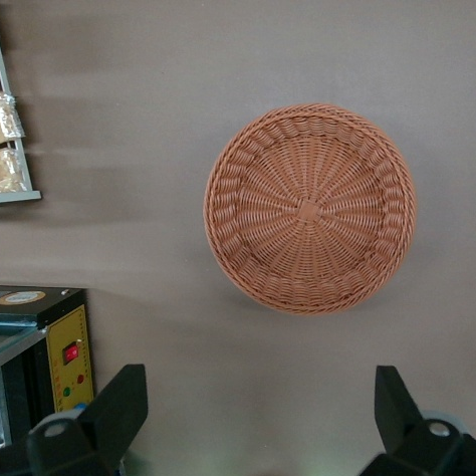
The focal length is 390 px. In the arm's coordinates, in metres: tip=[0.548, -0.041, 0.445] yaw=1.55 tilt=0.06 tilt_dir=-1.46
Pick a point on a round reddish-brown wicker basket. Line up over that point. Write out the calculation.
Round reddish-brown wicker basket: pixel (308, 210)
Where the gripper would land: (301, 231)
Error right in the image ≈ 0.011 m
Error up in the image ≈ 0.032 m
Image right, in the arm's axes = (cos(yaw), sin(yaw)) = (cos(1.55), sin(1.55)) = (0.021, 1.000)
Image up, in the arm's axes = (-sin(yaw), cos(yaw)) = (-1.000, 0.021)
Move = error right · image right + error up · image up = 0.011 · (0.021, 1.000) + 0.032 · (-1.000, 0.021) = (-0.032, 0.012) m
Goal = tip + move = (0.548, -0.041) + (-0.032, 0.012) = (0.516, -0.029) m
Length of the move = √((-0.032)² + 0.012²) = 0.034 m
Lined up to begin with (within 0.02 m)? 0.034 ≥ 0.02, so no
